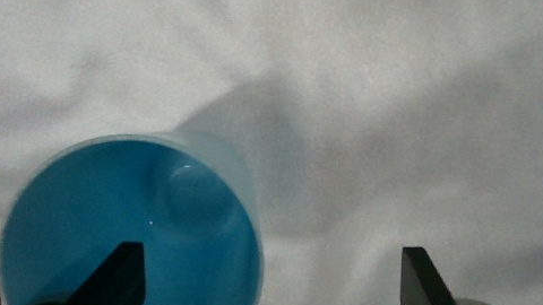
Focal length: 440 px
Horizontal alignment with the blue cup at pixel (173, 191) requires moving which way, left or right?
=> left
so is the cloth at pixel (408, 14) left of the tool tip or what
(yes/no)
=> no
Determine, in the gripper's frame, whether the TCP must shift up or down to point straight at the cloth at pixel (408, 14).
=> up
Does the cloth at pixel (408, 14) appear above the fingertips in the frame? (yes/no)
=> yes
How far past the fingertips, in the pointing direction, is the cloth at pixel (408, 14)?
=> roughly 4.9 centimetres
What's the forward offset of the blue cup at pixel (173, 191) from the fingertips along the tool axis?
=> roughly 4.2 centimetres
